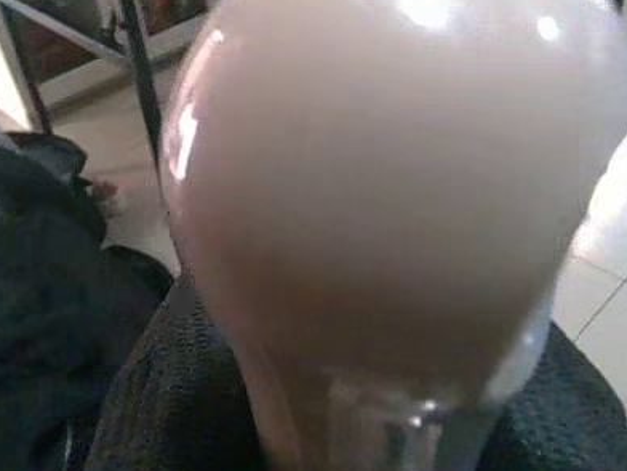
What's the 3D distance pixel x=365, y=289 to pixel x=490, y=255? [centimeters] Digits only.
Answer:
1.1
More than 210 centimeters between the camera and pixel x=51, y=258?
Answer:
No.
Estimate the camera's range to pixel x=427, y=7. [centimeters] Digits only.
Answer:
5.3
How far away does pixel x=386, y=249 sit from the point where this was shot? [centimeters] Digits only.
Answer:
5.6
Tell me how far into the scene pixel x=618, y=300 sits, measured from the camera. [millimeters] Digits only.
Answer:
1066
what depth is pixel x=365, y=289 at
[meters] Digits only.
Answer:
0.058
